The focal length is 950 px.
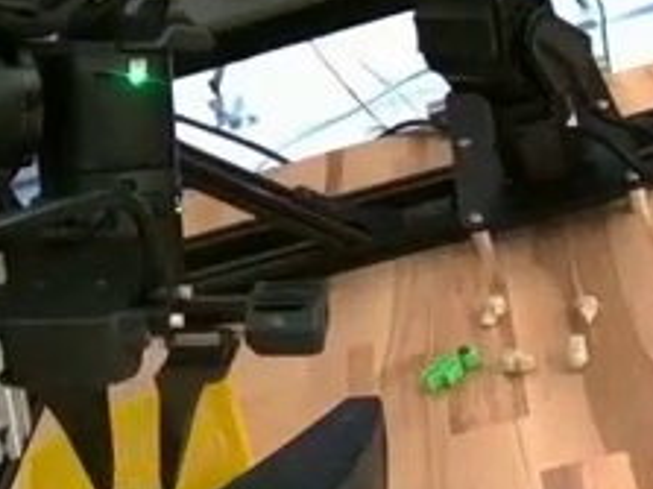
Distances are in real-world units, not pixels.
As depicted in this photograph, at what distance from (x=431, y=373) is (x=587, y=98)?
220 mm

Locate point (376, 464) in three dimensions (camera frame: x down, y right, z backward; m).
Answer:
(0.022, 0.005, -0.093)

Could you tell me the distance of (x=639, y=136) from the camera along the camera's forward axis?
64.0 centimetres

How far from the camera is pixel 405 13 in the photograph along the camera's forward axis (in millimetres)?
1028

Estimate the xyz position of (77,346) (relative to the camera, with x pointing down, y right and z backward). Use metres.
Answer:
(0.039, -0.091, -0.374)

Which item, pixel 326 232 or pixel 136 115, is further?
pixel 326 232

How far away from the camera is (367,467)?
0.089 metres

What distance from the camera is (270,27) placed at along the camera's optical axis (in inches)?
40.41

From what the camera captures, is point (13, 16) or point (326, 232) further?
point (326, 232)

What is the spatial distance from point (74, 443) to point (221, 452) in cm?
10.2

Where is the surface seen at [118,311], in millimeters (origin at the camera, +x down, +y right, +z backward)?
(25, -75, -369)

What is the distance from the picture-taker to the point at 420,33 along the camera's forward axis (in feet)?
1.931

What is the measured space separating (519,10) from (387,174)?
216 millimetres

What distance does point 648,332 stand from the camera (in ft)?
1.666

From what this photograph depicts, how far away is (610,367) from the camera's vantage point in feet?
1.631

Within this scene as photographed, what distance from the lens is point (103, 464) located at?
45.5 centimetres

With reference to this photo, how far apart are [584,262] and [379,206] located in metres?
0.167

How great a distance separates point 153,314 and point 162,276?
1.6 centimetres

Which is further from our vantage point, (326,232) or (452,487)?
(326,232)

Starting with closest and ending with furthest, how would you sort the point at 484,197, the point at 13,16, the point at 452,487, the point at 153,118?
1. the point at 13,16
2. the point at 153,118
3. the point at 452,487
4. the point at 484,197

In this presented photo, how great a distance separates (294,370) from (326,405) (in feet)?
0.147

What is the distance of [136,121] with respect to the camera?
405 mm

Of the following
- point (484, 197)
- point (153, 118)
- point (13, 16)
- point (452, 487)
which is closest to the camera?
point (13, 16)
